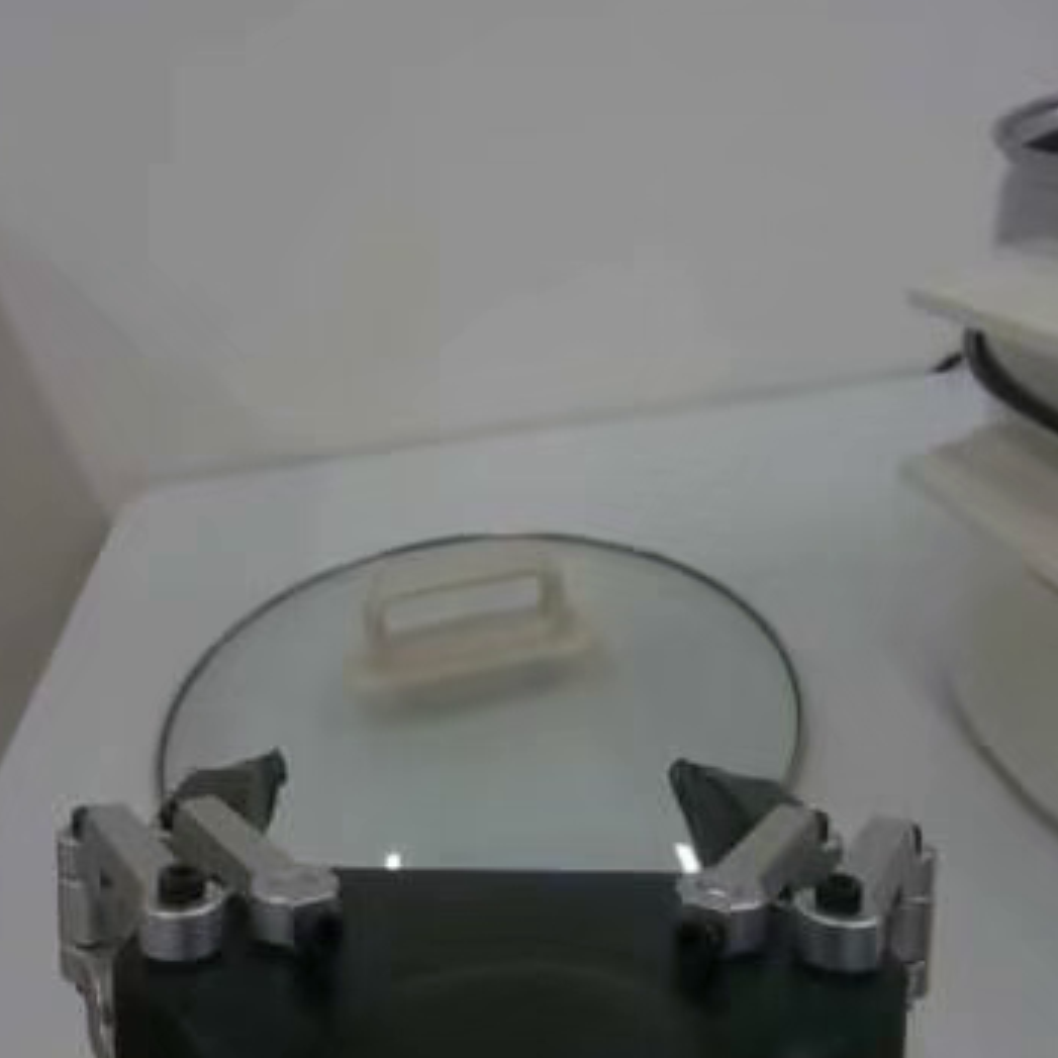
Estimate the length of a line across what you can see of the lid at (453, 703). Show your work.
Actual span ~ 28.4 cm
Edge pixels: (174, 703), (798, 703)
Span in pixels = 798 - 174 = 624 px
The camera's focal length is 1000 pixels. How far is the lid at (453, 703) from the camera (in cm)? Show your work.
Depth = focal length * actual span / span in pixels = 1000 * 28.4 / 624 = 45.5 cm
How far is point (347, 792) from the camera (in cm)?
40.9
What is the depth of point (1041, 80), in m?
0.624
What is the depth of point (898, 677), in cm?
43.1
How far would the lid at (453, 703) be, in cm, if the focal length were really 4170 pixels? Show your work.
Depth = focal length * actual span / span in pixels = 4170 * 28.4 / 624 = 189.8 cm
